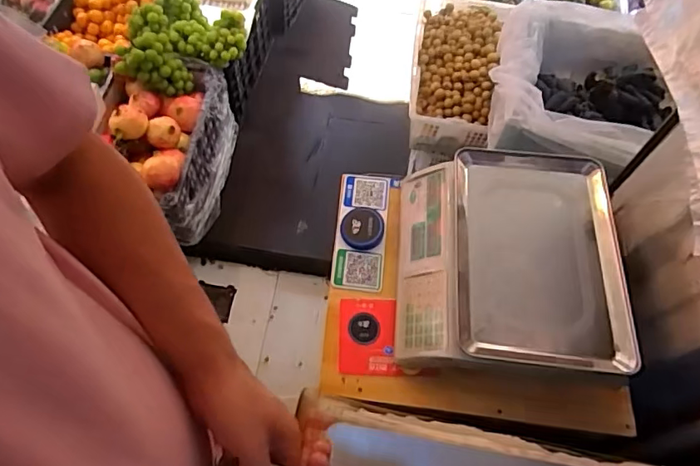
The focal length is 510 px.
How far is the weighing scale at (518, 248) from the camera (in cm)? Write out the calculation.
Edge pixels: (398, 262), (623, 262)
True span ≈ 36.0 cm
Span in pixels = 623 - 398 = 225 px
Distance = focal length · true span / span in pixels = 510 · 36.0 / 225 = 81.6 cm
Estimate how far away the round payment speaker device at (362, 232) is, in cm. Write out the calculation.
Edge pixels: (339, 230), (384, 230)
True span ≈ 8.3 cm
Span in pixels = 384 - 339 = 45 px
Distance = focal length · true span / span in pixels = 510 · 8.3 / 45 = 94.1 cm
